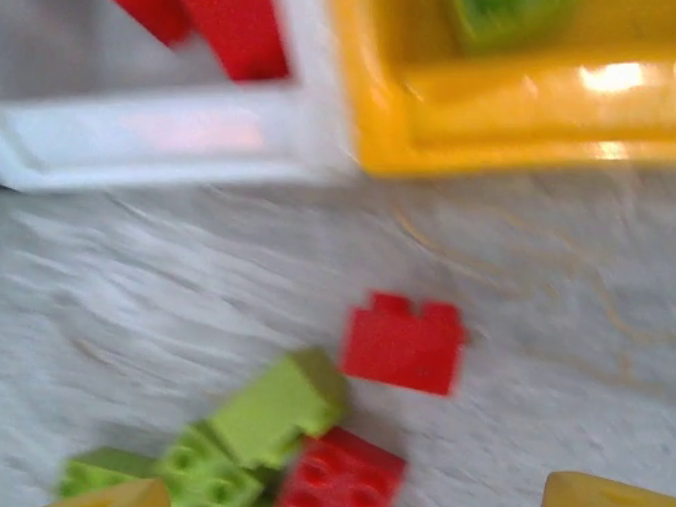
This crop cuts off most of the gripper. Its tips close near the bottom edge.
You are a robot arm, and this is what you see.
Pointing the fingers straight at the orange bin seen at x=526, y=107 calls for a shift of 4cm right and 6cm up.
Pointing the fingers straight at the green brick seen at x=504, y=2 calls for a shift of 4cm right and 9cm up.
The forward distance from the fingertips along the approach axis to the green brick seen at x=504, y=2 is 9cm.
